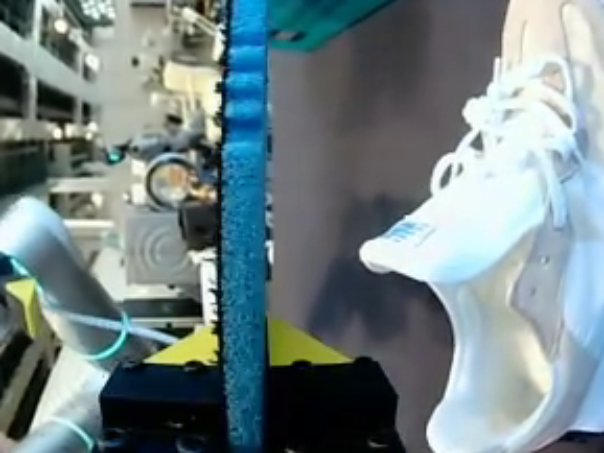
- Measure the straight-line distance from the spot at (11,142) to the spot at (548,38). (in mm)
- About 7829 mm
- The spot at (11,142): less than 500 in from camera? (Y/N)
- Y
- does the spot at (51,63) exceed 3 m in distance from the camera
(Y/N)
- Y
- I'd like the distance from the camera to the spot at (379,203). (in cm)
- About 52.4 cm
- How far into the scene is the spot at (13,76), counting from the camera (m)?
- About 5.991 m
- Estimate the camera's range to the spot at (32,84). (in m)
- About 6.126 m
